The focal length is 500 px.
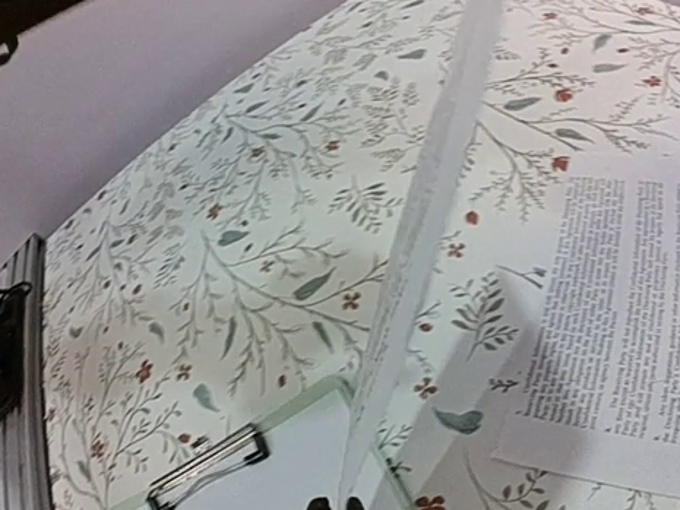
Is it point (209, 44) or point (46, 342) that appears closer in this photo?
point (46, 342)

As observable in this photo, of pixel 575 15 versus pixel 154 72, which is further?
pixel 154 72

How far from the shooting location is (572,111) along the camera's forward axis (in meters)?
0.34

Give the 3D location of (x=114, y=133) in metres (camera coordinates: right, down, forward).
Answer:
(-0.310, -0.169, 0.630)

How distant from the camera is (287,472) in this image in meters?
0.27

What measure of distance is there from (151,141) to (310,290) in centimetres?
43.8

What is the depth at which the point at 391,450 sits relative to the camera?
10.03 inches

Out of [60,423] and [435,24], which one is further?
[435,24]

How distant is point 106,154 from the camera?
25.25 inches

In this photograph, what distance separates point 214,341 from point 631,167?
0.32 meters

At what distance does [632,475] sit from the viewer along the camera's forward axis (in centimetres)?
19.1

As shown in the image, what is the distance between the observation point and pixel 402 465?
0.25 m

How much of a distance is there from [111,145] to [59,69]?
0.441 feet

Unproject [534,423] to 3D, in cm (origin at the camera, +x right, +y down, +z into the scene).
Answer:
(9.8, 8.4, 22.9)

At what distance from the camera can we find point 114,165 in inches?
25.84

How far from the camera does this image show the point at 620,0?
0.39 m

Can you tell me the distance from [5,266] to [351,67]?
58.9 centimetres

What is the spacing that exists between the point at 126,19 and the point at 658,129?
0.59 meters

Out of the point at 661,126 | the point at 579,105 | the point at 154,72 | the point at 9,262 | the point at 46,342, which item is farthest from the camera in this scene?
the point at 9,262

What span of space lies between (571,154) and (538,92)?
7.6 centimetres

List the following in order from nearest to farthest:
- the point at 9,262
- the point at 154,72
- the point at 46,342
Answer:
the point at 46,342 < the point at 154,72 < the point at 9,262

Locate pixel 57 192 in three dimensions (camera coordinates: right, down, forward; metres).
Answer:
(-0.406, -0.092, 0.637)

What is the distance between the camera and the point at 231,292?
383 millimetres
